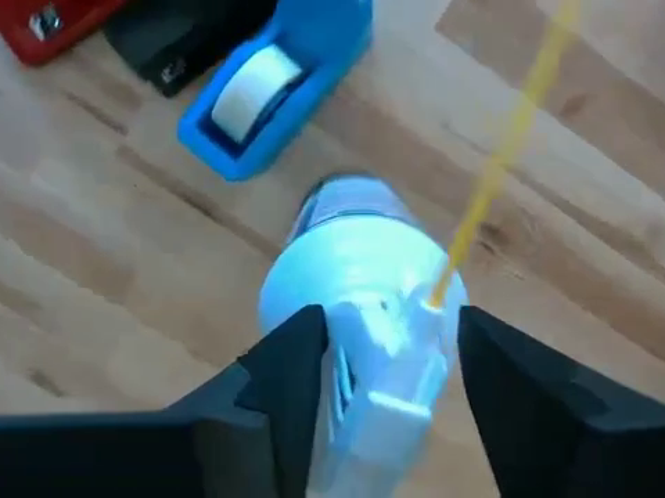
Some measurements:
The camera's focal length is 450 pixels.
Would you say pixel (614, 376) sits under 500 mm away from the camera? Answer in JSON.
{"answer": true}

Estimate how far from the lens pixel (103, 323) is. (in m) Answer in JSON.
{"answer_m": 0.326}

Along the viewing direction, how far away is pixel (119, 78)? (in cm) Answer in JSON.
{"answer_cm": 28.2}

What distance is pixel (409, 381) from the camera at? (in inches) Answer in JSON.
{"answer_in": 3.9}

